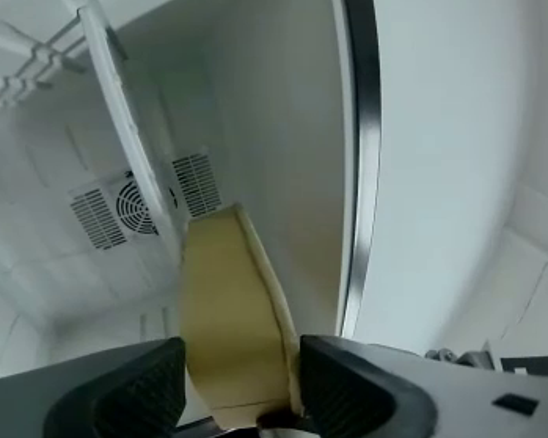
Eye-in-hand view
farther one between pixel <308, 129> and pixel <233, 328> - pixel <308, 129>
pixel <47, 258> range from camera - 25.7 centimeters
farther of pixel <325, 101> and pixel <292, 135> - pixel <292, 135>
depth of pixel <371, 105> - 12.5 centimeters
sensor-to-pixel <244, 343> distance - 8.6 centimeters
